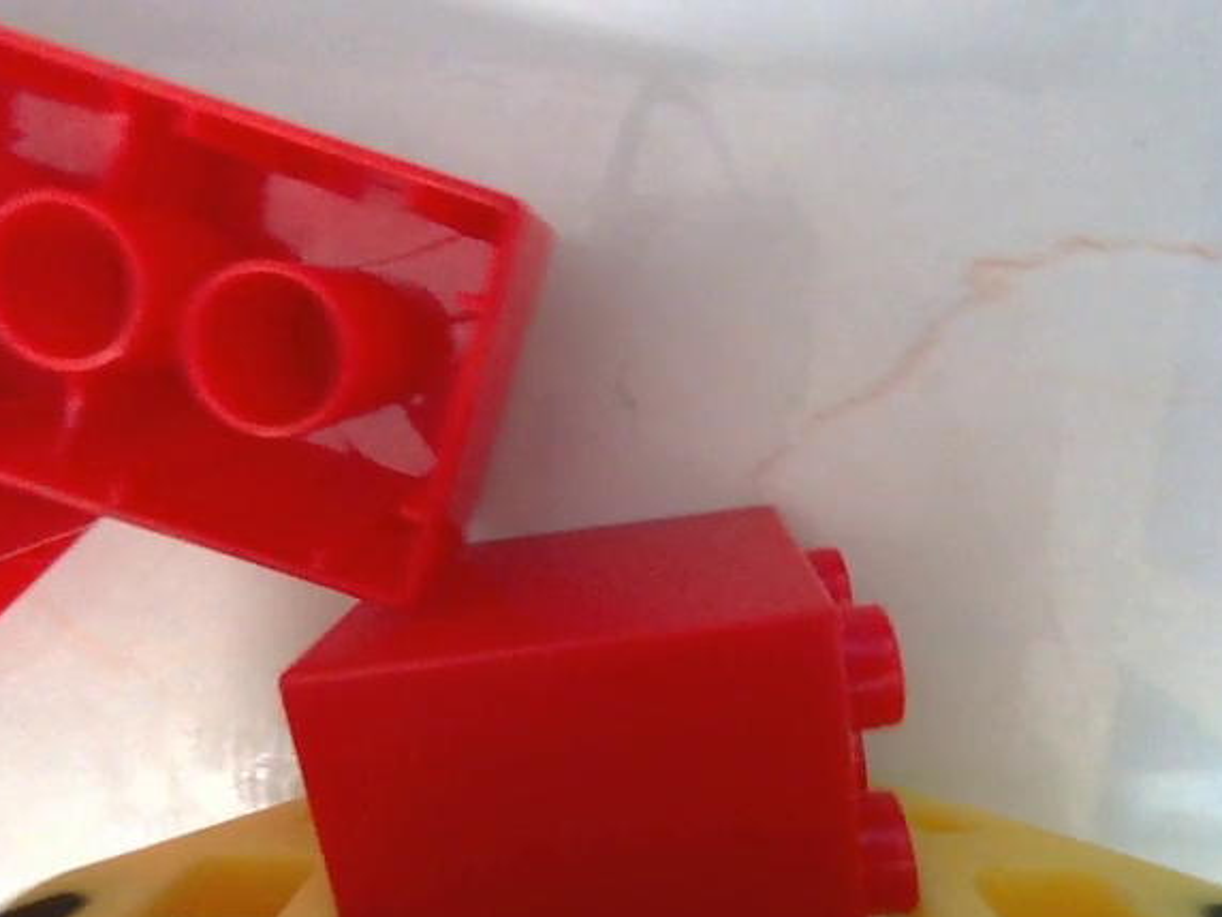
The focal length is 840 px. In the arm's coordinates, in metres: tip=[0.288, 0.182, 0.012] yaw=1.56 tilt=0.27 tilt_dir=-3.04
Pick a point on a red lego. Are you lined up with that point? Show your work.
Red lego: pixel (592, 802)
Going straight down, the gripper lands at: (640, 813)
Offset right in the picture ≈ -0.003 m
Offset up in the picture ≈ 0.021 m
Picture right, in the arm's axes = (cos(yaw), sin(yaw)) = (cos(1.56), sin(1.56)) = (0.011, 1.000)
Picture up, in the arm's axes = (-sin(yaw), cos(yaw)) = (-1.000, 0.011)
Move = offset right × picture right + offset up × picture up = -0.003 × (0.011, 1.000) + 0.021 × (-1.000, 0.011) = (-0.021, -0.003) m
New position = tip + move = (0.288, 0.182) + (-0.021, -0.003) = (0.267, 0.179) m
Distance to move = √((-0.021)² + (-0.003)²) = 0.021 m
Lined up (within 0.02 m)? 0.021 ≥ 0.02, so no
